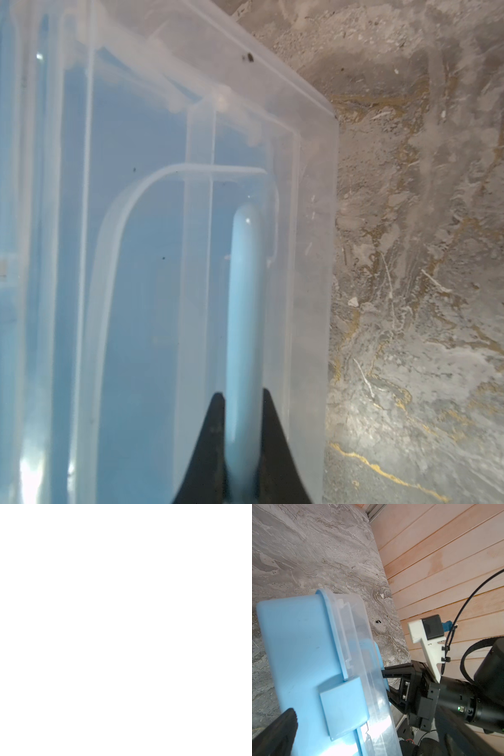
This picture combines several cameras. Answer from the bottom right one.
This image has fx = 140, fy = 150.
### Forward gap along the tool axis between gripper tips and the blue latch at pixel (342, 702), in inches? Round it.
2

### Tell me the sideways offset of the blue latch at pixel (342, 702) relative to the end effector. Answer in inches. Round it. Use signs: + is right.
-1

